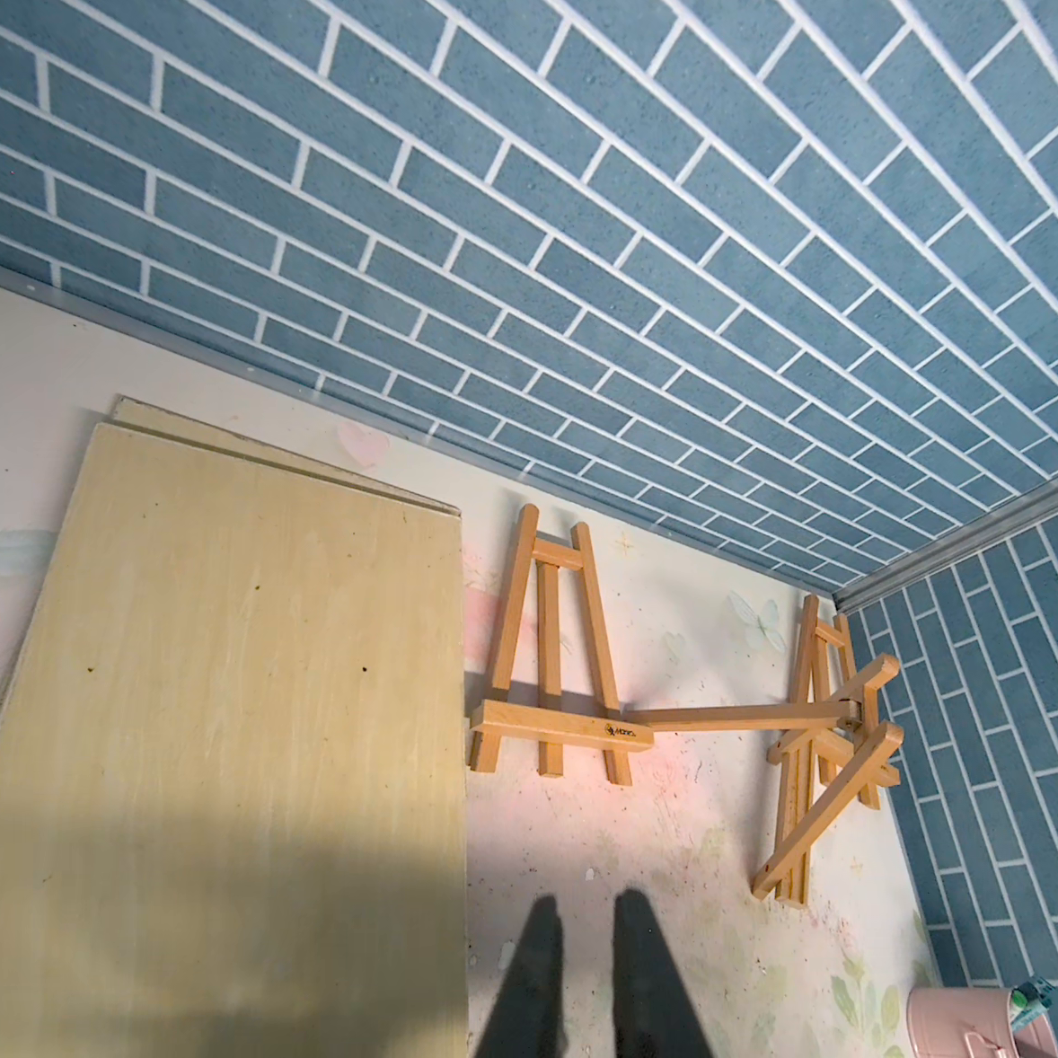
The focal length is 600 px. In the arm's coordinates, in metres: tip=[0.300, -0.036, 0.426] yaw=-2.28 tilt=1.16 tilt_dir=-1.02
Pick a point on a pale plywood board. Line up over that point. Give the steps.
Pale plywood board: at (209, 880)
Where the gripper would land: (212, 969)
Error right in the image ≈ -0.015 m
Error up in the image ≈ 0.045 m
Image right, in the arm's axes = (cos(yaw), sin(yaw)) = (cos(-2.28), sin(-2.28)) = (-0.651, -0.759)
Image up, in the arm's axes = (-sin(yaw), cos(yaw)) = (0.759, -0.651)
Move = error right · image right + error up · image up = -0.015 · (-0.651, -0.759) + 0.045 · (0.759, -0.651) = (0.044, -0.018) m
New position = tip + move = (0.300, -0.036) + (0.044, -0.018) = (0.344, -0.054) m
Distance to move = √(0.044² + (-0.018)²) = 0.048 m
Lined up already (within 0.02 m)? 0.048 ≥ 0.02, so no
